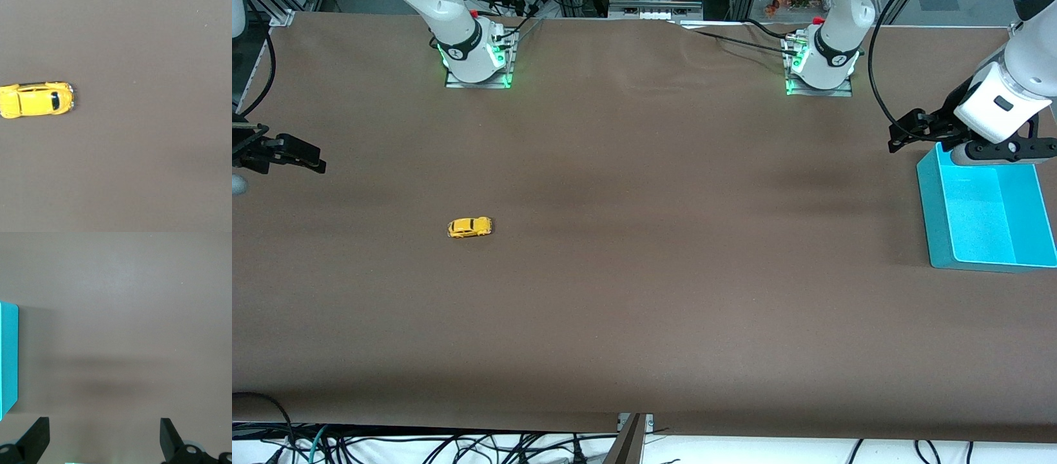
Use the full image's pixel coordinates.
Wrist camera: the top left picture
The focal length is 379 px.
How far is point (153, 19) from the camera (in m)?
0.520
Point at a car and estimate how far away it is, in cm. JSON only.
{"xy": [35, 100], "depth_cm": 51.2}
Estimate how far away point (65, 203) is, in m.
0.583
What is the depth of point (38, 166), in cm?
57.0
